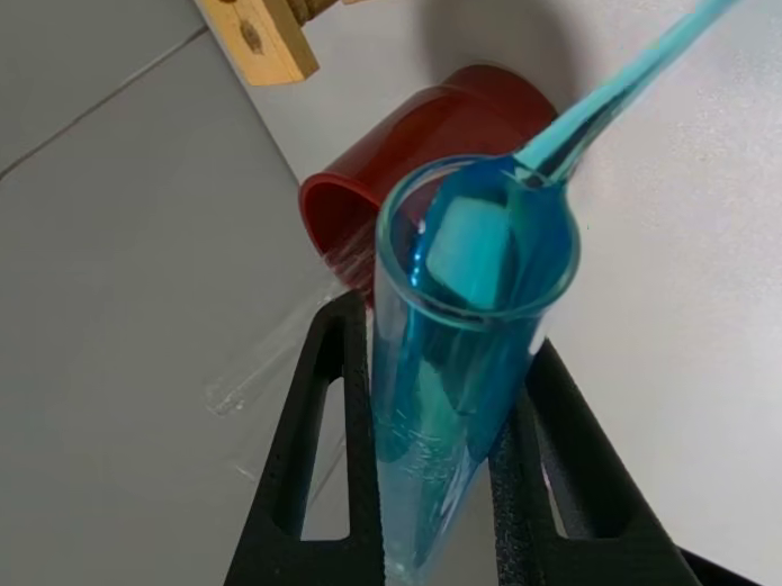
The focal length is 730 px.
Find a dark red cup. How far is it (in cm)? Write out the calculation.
Pixel: (474, 117)
Endpoints: (321, 255), (510, 73)
Size in pixels = √((510 - 321)² + (255 - 73)²) = 262 px
True size ≈ 10.9 cm
Depth = focal length × true size / size in pixels = 730 × 10.9 / 262 = 30.4 cm
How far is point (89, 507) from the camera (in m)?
0.472
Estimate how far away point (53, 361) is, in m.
0.435
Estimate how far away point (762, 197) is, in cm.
25.5
